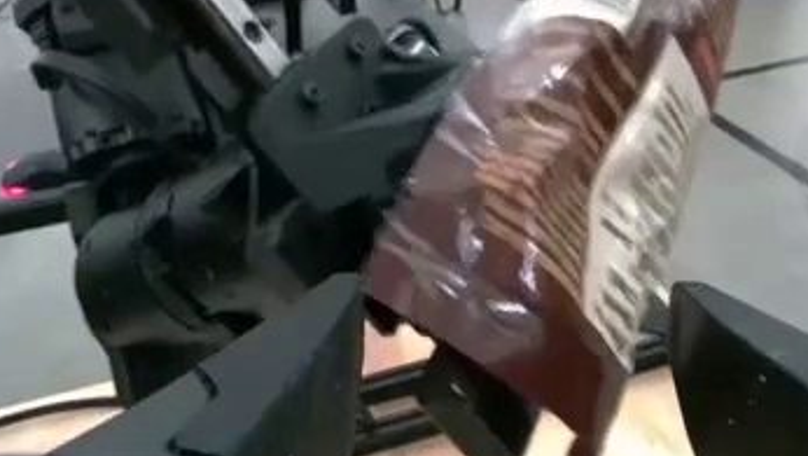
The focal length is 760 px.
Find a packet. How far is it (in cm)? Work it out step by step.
Position in the image: (589, 178)
Edge pixels: (438, 124), (680, 210)
Size in the image = √((680 − 438)² + (210 − 124)²) = 257 px
Physical size ≈ 4.5 cm
Depth = focal length × physical size ÷ size in the image = 760 × 4.5 ÷ 257 = 13.3 cm
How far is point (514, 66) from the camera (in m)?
0.13
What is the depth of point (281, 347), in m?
0.08
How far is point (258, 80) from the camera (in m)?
0.20
